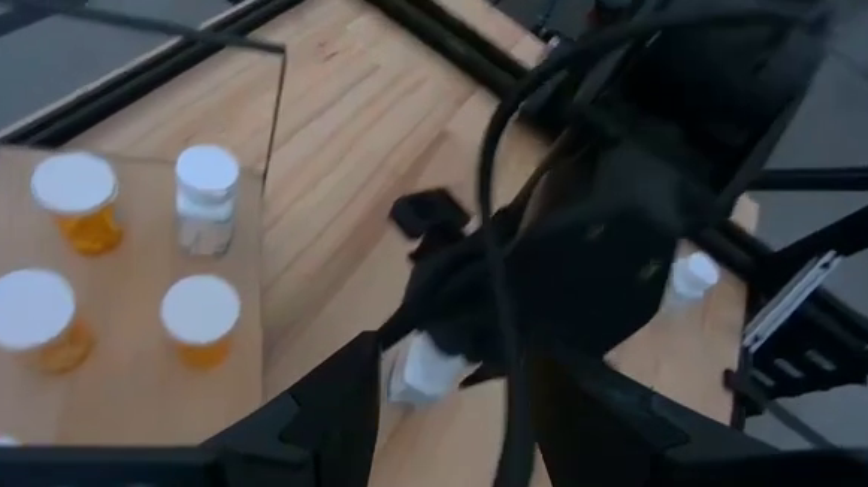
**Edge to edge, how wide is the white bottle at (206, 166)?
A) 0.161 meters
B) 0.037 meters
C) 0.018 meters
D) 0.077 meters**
B

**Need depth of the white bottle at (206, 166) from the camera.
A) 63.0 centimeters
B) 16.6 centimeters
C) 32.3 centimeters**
C

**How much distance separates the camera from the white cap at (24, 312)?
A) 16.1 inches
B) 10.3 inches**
B

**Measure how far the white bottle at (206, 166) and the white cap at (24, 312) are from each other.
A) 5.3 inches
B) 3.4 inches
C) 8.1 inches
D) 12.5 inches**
A

